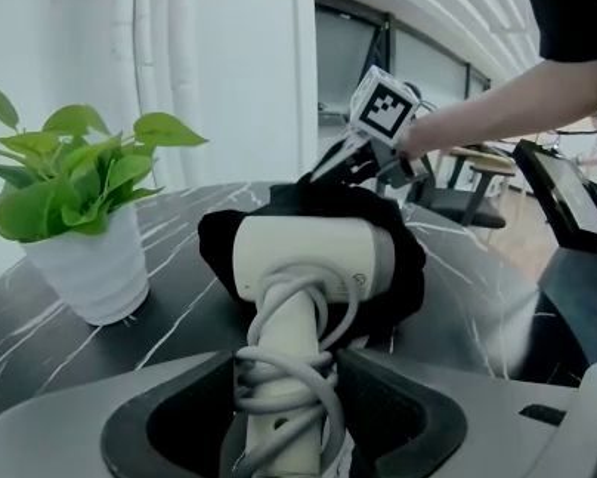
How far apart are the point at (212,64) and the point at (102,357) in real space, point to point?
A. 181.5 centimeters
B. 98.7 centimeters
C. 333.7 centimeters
B. 98.7 centimeters

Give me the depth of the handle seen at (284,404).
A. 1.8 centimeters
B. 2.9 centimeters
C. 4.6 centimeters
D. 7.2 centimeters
D. 7.2 centimeters

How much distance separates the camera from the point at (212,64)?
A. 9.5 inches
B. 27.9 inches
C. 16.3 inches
B. 27.9 inches

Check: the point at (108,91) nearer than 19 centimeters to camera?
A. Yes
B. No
B. No

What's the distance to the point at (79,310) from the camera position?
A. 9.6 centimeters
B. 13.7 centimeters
B. 13.7 centimeters

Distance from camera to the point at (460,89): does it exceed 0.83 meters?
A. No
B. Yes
B. Yes

